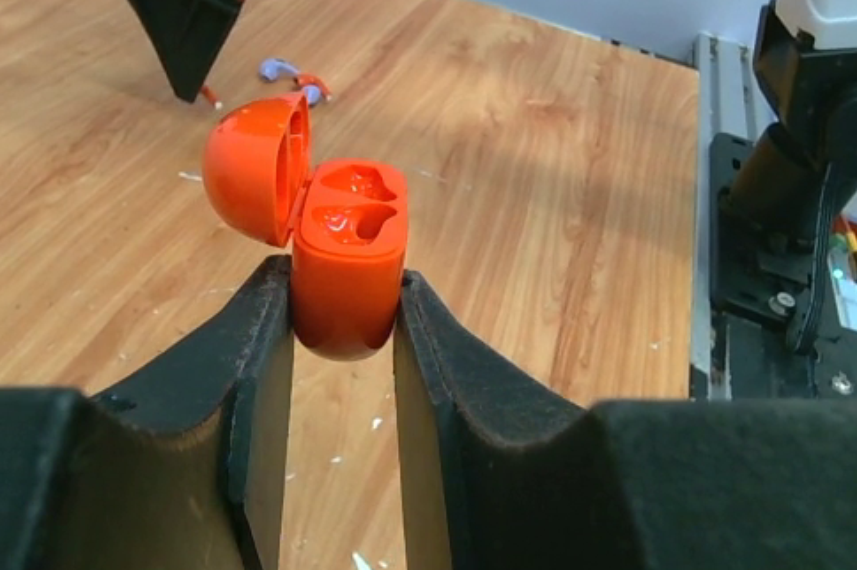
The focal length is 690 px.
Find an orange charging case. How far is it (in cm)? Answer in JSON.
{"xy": [342, 211], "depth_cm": 12.6}
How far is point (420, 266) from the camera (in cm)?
39.1
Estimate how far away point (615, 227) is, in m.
0.444
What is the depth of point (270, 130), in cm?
12.0
